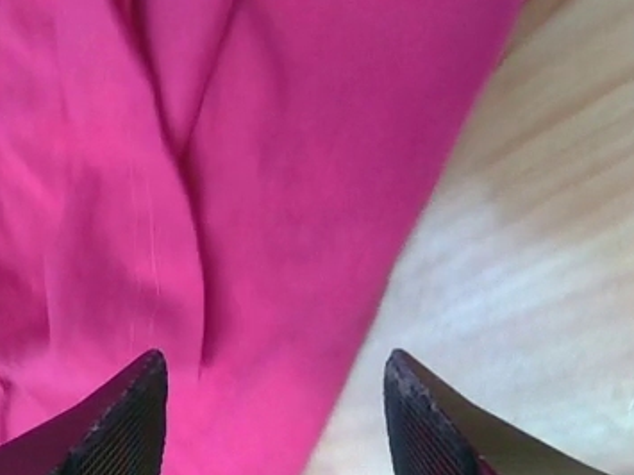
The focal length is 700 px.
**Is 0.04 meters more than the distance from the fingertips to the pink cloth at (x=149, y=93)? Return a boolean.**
false

